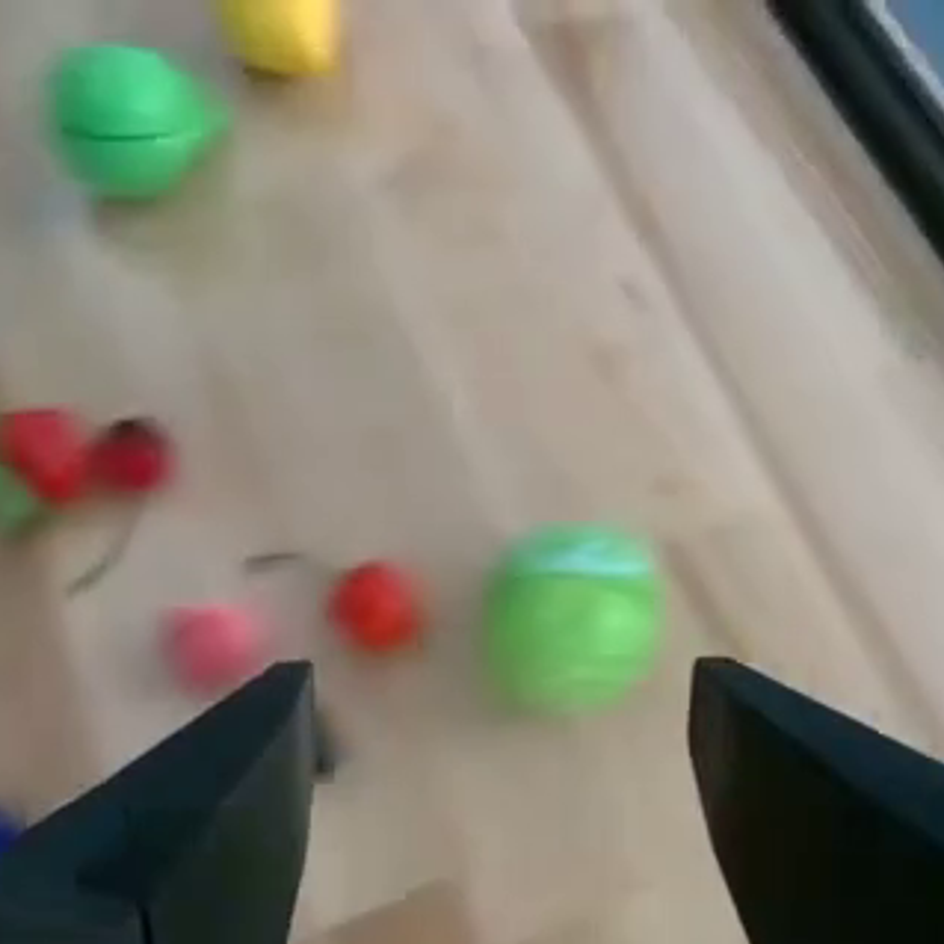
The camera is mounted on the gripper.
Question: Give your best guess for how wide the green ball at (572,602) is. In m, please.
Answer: 0.05 m

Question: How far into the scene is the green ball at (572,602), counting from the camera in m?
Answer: 0.25 m

